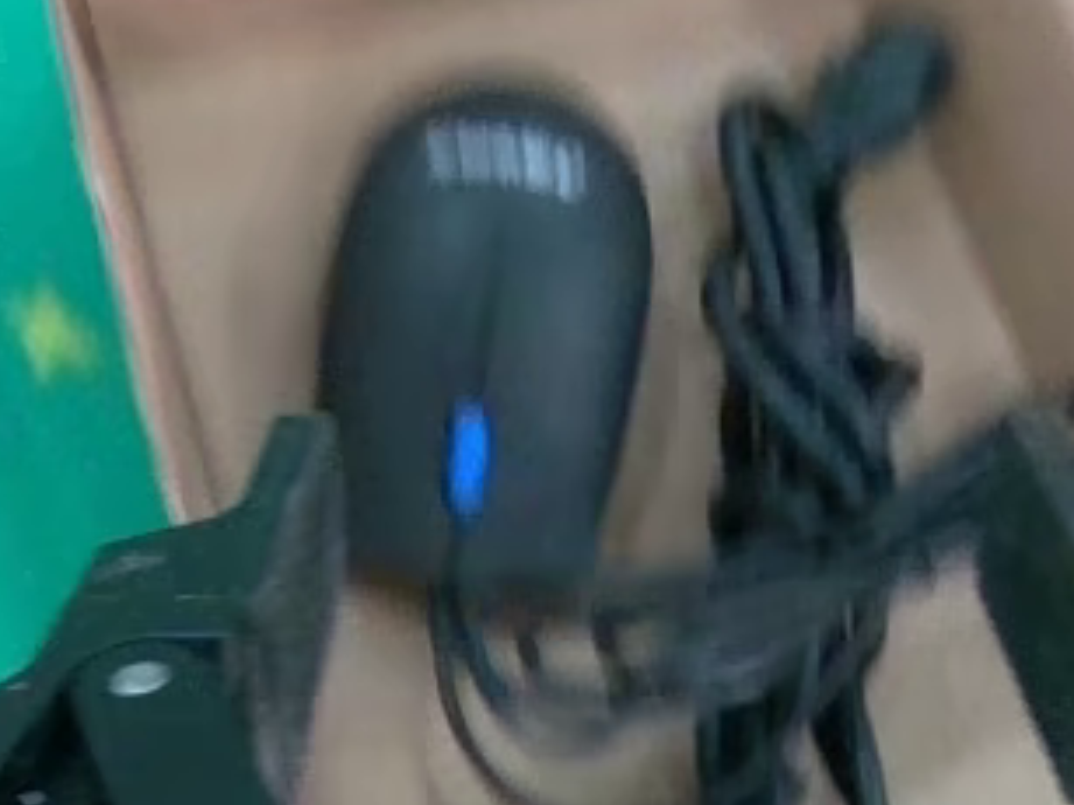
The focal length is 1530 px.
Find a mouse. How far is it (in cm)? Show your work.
Location: (488, 267)
Edges: (449, 581), (515, 89)
Span in the image = √((515 − 449)² + (581 − 89)²) = 496 px
Actual span ≈ 9.9 cm
Distance from the camera = focal length × actual span ÷ span in the image = 1530 × 9.9 ÷ 496 = 30.5 cm
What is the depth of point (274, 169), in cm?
33.9
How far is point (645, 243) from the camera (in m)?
0.314
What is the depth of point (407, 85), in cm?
35.1
